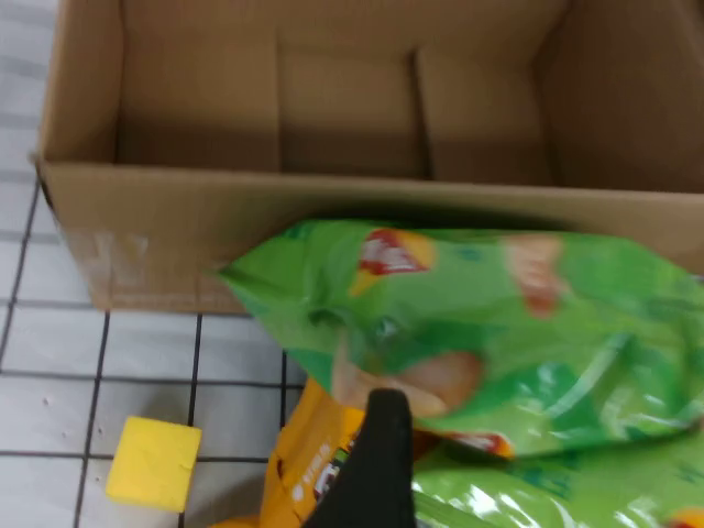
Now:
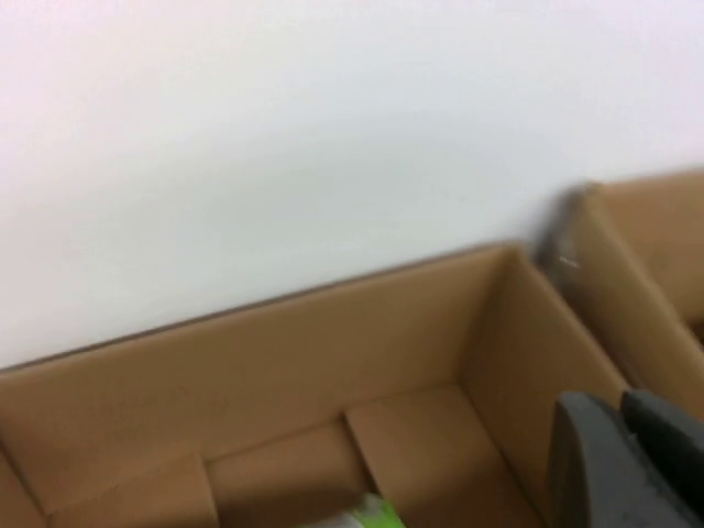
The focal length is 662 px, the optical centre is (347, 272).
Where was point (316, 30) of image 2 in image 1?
out of view
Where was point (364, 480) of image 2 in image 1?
[413, 115]
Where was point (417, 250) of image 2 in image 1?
out of view
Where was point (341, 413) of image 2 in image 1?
[413, 50]
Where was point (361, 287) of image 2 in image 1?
out of view
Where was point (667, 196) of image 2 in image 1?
out of view
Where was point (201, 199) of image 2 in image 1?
out of view
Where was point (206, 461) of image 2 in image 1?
[279, 45]
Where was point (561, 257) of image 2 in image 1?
out of view
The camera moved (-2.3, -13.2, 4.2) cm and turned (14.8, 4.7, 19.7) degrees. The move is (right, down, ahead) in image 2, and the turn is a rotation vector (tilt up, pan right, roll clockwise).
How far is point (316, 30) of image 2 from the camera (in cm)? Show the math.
Same point in image 1: out of view, so can't triangulate
Depth ~ 27.1 cm
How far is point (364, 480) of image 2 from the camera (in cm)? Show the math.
Same point in image 1: (413, 115)
Lens distortion: small
With the camera's turn undone = (413, 115) rotated by (-14.8, -4.7, -19.7) degrees = (332, 282)
Shift in y = 282 - 480 = -198 px
Pixels from centre = 282 - 272 = 10 px
Depth = (focal length * move down - pixels from centre * move ahead) / shift = (662 * (-13.2) - 10 * 4.2) / (-198) = (-8738.4 - 42) / (-198) = -8780.4 / (-198) = 44.3 cm
